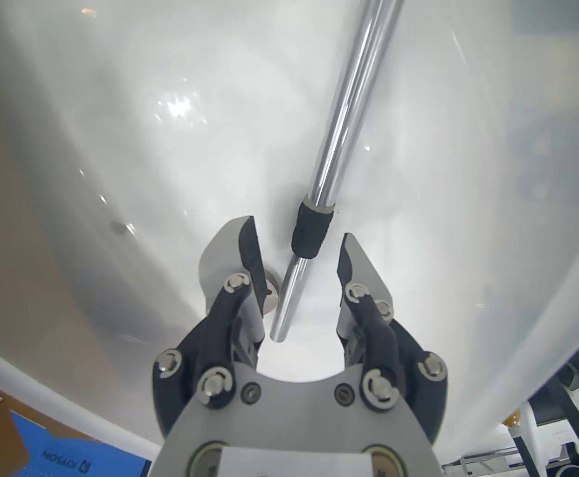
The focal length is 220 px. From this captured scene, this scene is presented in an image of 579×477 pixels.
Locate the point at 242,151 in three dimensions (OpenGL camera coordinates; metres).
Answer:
(-0.026, 0.047, -0.120)

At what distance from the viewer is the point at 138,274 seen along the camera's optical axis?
0.520 ft

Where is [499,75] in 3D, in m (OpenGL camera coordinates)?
(0.106, 0.082, -0.103)

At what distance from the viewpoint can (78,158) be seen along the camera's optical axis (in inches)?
4.57

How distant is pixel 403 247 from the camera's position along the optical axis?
164 millimetres

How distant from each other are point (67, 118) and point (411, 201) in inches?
7.87

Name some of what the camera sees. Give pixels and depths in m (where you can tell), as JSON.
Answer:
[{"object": "chrome rod", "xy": [346, 100], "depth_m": 0.106}, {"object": "black band", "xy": [311, 230]}]

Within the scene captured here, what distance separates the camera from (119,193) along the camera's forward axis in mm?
130

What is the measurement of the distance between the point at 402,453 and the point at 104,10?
0.609 ft

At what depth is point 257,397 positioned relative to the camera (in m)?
0.061

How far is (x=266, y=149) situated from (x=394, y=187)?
0.261 feet

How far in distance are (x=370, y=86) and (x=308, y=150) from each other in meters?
0.041

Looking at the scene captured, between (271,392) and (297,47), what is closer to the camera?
(271,392)

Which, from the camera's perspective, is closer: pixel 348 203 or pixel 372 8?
pixel 372 8

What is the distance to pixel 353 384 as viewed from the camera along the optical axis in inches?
2.50

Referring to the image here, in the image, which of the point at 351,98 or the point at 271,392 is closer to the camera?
the point at 271,392

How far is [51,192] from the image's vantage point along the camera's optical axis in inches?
4.42

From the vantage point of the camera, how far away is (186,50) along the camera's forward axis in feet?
0.304
